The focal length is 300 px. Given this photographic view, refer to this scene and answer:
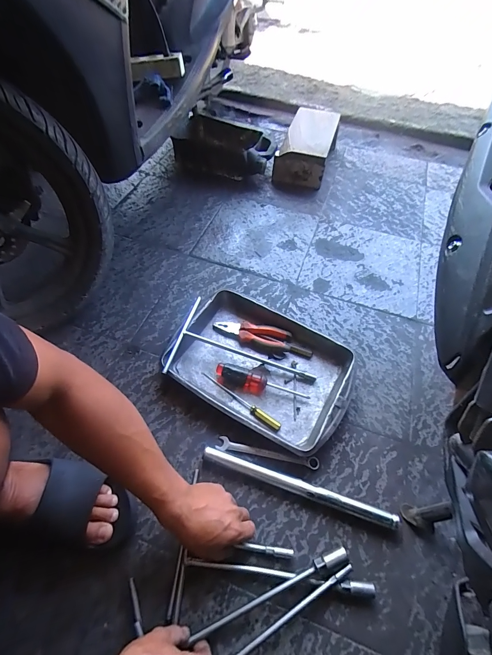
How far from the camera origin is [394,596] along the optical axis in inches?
17.67

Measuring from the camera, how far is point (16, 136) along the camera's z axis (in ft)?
1.615

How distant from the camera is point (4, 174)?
1.710 ft

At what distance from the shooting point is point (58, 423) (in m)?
0.338

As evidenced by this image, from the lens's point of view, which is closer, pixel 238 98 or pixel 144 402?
pixel 144 402

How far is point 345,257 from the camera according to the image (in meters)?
0.835

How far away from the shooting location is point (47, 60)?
1.502ft

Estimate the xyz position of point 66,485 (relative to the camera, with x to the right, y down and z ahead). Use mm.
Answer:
(-278, 245, 471)

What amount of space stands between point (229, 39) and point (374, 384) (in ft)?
3.587

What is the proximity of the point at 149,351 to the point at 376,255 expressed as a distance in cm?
64.6

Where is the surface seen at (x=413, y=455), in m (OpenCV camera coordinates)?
(0.306, 0.235, 0.558)

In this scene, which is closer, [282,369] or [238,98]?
[282,369]

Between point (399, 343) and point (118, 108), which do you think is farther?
point (399, 343)

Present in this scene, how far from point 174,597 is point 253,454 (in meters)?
0.225

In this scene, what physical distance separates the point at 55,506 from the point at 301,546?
382mm

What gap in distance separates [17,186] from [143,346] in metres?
0.369

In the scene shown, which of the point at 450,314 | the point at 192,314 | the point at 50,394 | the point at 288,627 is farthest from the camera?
the point at 192,314

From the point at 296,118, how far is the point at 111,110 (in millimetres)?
685

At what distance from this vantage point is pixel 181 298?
0.748m

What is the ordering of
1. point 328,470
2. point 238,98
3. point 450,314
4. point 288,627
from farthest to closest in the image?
point 238,98
point 328,470
point 288,627
point 450,314

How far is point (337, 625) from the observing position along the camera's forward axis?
0.431 metres

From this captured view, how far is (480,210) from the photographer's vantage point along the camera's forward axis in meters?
0.388

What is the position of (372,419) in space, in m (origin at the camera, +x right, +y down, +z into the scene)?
(0.246, 0.180, 0.592)
